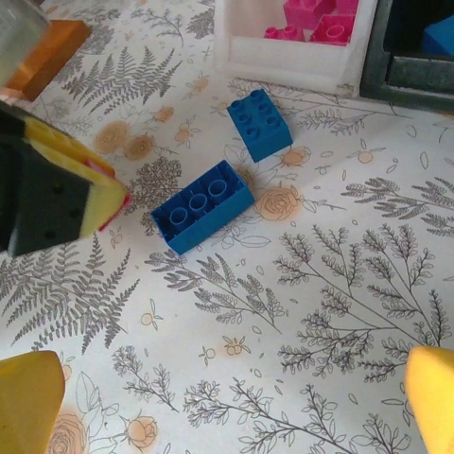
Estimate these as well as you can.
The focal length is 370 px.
Operator: I'm about to grab the square blue brick located at column 261, row 127. How wide is it?
A: 4.4 cm
B: 8.7 cm
C: 3.1 cm
D: 6.2 cm
Robot: C
Operator: What's the camera depth reading for the magenta brick located at column 304, row 13?
A: 142.9 cm
B: 66.6 cm
C: 31.0 cm
Robot: C
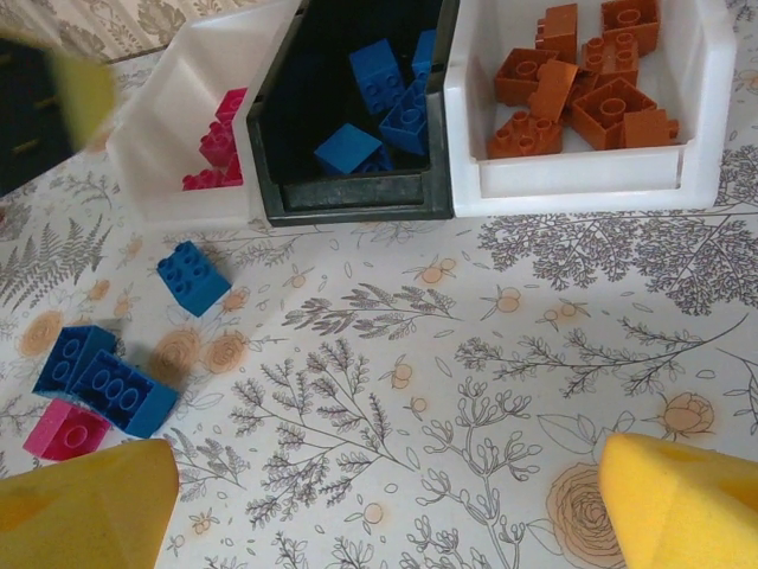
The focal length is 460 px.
Operator: What's the camera depth reading for the square blue brick located at column 187, row 273?
A: 31.5 cm
B: 17.5 cm
Robot: A
